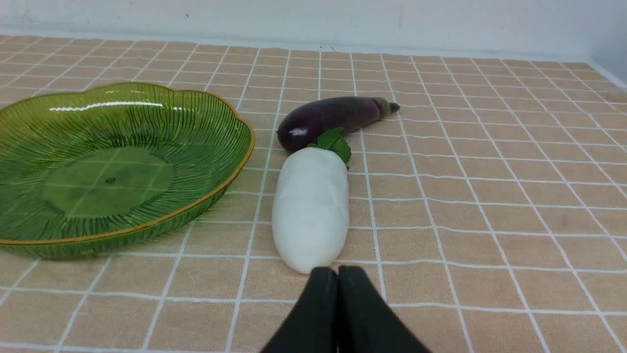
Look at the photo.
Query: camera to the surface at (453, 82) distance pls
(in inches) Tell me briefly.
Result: Around 24.1 inches.
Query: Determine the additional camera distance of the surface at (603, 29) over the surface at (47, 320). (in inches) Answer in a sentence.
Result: Depth difference is 16.2 inches.
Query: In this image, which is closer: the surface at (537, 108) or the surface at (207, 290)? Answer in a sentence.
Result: I'd say the surface at (207, 290).
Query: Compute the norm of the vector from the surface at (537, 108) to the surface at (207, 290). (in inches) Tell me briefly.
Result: ~18.1 inches
